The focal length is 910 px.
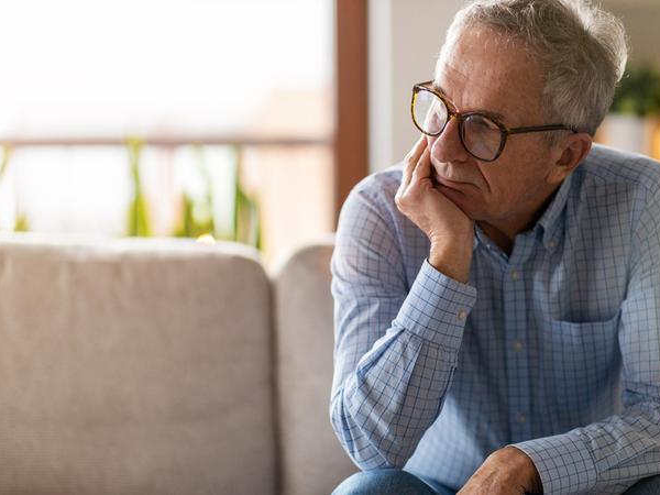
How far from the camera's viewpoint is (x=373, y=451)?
1.32 meters

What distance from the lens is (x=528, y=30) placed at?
1.30 meters

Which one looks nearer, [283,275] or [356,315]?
[356,315]

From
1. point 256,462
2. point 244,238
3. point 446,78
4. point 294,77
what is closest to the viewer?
point 446,78

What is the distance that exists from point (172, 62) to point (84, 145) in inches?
16.9

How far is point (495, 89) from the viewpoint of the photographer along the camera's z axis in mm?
1287

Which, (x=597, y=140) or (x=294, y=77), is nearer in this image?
(x=597, y=140)

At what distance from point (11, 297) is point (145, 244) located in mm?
260

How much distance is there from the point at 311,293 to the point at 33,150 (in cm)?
194

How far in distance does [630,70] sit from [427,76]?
1.91ft

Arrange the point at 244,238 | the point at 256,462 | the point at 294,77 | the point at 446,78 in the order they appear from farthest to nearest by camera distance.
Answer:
1. the point at 294,77
2. the point at 244,238
3. the point at 256,462
4. the point at 446,78

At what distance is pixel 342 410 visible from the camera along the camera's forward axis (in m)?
1.34

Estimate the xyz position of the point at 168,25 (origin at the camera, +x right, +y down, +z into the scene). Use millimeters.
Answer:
(-562, -774, 3219)

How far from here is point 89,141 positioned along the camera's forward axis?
325 centimetres

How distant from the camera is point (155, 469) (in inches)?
65.9

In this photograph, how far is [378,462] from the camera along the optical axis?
4.37ft

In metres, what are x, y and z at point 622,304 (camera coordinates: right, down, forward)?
(0.46, 0.09, 1.42)

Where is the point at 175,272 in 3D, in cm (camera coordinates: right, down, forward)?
(-29, 5, 171)

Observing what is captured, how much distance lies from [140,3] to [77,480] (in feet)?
6.60

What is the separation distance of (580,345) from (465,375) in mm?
188

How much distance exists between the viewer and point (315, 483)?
1.67 meters

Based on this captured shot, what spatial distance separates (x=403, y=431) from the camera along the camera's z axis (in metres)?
1.30

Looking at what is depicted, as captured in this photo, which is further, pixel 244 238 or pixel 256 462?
pixel 244 238
